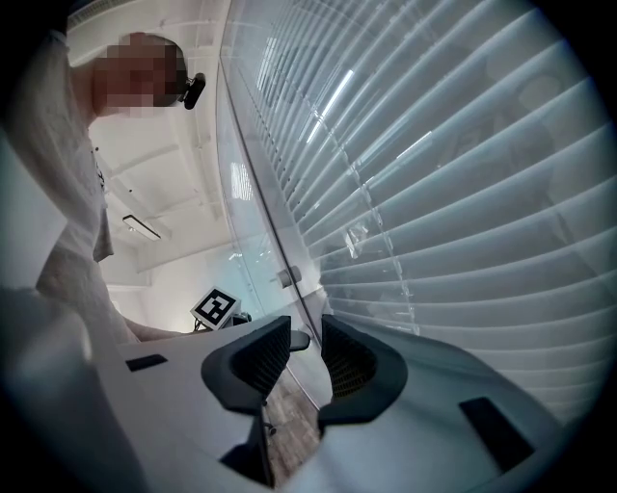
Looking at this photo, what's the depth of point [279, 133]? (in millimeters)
It's about 225mm away.
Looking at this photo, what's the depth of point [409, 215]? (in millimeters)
It's about 98mm away.
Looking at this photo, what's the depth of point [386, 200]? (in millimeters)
It's about 111mm away.
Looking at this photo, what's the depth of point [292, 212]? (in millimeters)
It's about 268mm away.
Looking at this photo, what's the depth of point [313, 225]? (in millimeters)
It's about 222mm away.
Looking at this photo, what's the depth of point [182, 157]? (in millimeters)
It's about 1709mm away.
